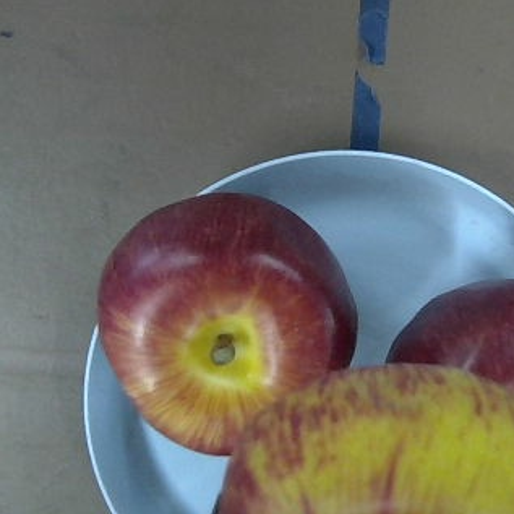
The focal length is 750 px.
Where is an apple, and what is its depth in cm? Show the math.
Location: (224, 300)
Opposite edges: (121, 382), (320, 236)
Apparent size = sqrt((320 - 121)^2 + (382 - 236)^2) = 247 px
True size: about 6.9 cm
Depth = focal length * true size / apparent size = 750 * 6.9 / 247 = 21.0 cm
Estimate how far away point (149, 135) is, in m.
0.263
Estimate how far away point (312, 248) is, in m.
0.213
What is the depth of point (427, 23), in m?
0.256
